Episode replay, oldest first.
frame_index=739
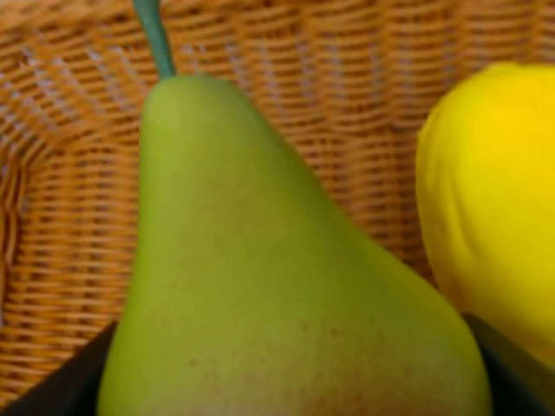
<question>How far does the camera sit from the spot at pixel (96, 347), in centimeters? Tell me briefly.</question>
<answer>The spot at pixel (96, 347) sits about 11.6 centimetres away.</answer>
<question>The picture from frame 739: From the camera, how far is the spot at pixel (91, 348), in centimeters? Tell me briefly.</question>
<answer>Somewhere near 11.3 centimetres.</answer>
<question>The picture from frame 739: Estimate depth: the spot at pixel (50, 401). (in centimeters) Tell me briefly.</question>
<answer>The camera is 9.6 centimetres from the spot at pixel (50, 401).</answer>
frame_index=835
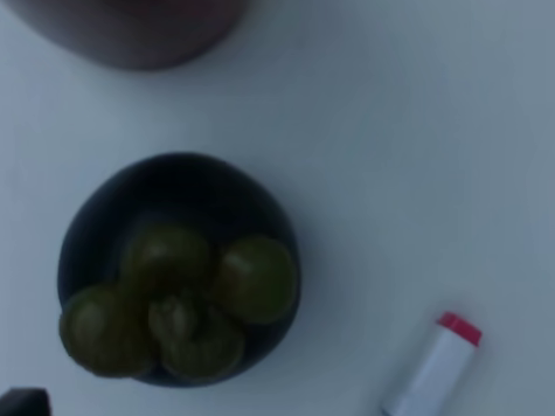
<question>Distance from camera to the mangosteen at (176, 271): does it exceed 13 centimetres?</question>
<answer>Yes.</answer>
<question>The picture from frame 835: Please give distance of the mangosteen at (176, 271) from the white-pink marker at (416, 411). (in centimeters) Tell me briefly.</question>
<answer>Just about 10.9 centimetres.</answer>
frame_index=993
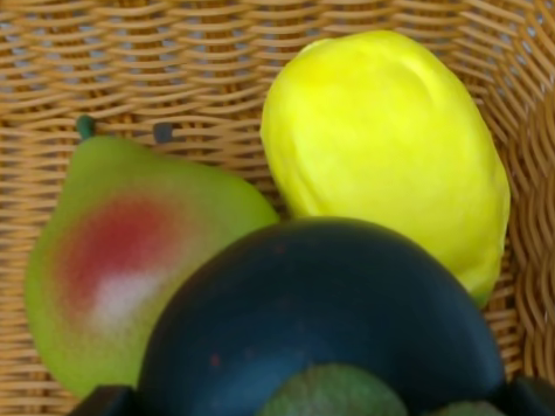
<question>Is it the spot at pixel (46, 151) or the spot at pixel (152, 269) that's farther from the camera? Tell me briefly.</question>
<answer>The spot at pixel (46, 151).</answer>
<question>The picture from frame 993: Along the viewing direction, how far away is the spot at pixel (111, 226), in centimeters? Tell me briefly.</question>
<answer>Looks like 18.4 centimetres.</answer>
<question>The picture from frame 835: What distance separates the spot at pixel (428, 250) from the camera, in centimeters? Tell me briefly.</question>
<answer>About 24.2 centimetres.</answer>
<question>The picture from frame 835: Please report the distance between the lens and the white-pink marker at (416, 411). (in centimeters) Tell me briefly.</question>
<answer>Close to 23.5 centimetres.</answer>
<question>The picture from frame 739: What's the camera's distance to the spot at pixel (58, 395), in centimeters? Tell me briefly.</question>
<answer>About 9.8 centimetres.</answer>
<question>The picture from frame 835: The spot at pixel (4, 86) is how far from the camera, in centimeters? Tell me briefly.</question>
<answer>Its depth is about 23.7 centimetres.</answer>
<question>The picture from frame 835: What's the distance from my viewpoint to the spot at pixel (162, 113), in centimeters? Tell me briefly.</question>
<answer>Estimated at 23.8 centimetres.</answer>
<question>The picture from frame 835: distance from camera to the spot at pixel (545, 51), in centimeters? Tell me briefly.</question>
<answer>It's roughly 25.3 centimetres from the lens.</answer>
